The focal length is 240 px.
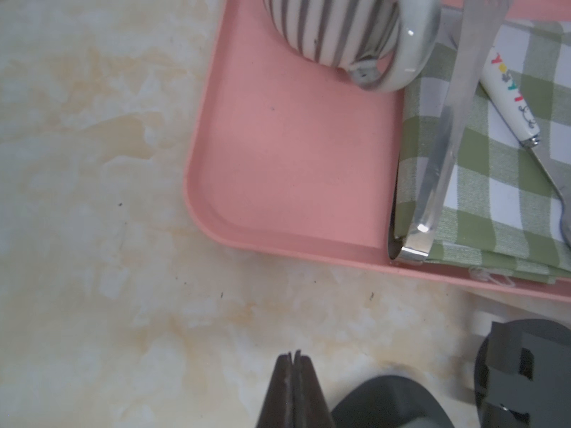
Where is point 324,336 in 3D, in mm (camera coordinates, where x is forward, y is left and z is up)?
(130, -22, -64)

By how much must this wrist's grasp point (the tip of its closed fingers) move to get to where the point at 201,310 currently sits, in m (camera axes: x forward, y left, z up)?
(0.035, 0.046, 0.006)

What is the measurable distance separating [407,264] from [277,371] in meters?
0.090

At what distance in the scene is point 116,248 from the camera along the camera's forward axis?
0.430 feet

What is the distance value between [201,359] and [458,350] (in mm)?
145

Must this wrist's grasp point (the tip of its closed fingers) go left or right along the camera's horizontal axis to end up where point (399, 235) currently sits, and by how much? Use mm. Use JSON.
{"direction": "right", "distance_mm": 61}

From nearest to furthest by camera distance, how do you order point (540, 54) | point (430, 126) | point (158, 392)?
point (158, 392)
point (430, 126)
point (540, 54)

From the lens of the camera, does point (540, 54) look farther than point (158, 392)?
Yes

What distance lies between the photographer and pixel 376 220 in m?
0.145

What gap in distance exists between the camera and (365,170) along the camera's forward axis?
15.2cm

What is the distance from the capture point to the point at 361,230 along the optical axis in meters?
0.143

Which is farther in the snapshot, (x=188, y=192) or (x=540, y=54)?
(x=540, y=54)

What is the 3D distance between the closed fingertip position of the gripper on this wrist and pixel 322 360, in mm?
45

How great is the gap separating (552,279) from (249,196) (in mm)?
184

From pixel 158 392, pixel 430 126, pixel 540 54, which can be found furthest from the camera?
pixel 540 54

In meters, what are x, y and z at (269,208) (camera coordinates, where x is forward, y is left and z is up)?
(0.141, 0.009, 0.002)

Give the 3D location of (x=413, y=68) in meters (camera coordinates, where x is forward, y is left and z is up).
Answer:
(0.108, -0.056, 0.060)

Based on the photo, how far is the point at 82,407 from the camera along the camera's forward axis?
4.47 inches

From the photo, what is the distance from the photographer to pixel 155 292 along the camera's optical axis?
0.128 metres

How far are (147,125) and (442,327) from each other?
208 millimetres

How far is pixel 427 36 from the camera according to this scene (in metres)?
0.100

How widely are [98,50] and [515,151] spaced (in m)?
0.267

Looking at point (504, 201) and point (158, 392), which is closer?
point (158, 392)

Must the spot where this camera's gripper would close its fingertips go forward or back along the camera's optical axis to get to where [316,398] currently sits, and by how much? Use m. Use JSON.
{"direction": "back", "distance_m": 0.026}

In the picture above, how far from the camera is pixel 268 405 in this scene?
0.209 ft

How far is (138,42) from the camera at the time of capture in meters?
0.159
